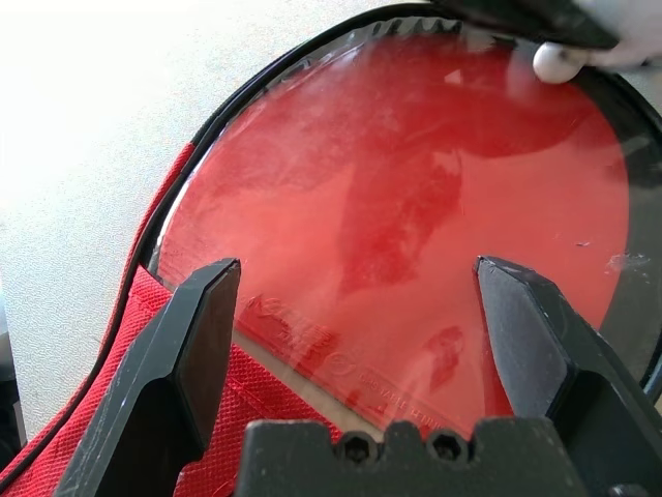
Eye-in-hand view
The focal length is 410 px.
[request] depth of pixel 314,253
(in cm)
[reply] It's roughly 13.8 cm from the lens.
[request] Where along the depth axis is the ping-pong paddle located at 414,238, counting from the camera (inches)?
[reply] 5.4 in or so.
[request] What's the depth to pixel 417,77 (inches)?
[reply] Somewhere near 6.3 in.
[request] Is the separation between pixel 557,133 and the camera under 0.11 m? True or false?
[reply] False
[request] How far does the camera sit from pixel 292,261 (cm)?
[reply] 13.7 cm or so.
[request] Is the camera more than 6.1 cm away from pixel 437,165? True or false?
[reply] True
